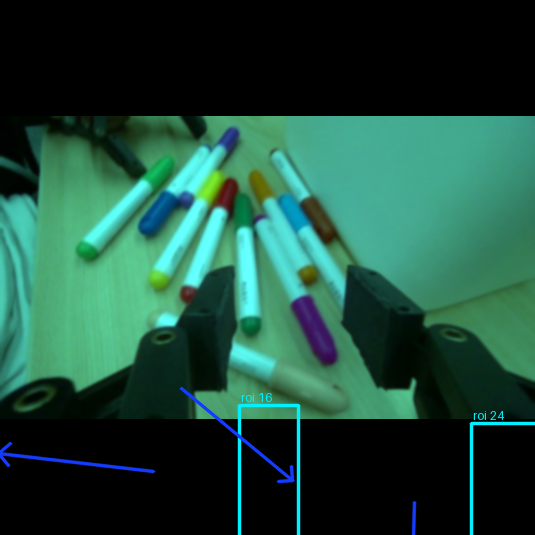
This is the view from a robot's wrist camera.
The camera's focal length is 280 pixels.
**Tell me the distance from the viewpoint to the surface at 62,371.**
6.6 in

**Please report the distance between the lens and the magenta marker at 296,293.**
7.7 in

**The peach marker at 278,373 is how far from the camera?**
6.4 in

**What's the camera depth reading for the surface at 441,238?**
5.8 in

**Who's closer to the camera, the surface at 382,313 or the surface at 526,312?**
the surface at 382,313

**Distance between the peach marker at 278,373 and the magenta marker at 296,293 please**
2.2 in

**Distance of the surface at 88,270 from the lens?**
8.3 in

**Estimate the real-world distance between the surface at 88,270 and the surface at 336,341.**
7.6 in

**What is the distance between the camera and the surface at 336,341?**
7.5 in

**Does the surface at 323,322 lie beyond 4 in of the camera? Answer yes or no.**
yes

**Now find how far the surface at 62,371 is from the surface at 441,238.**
9.2 in

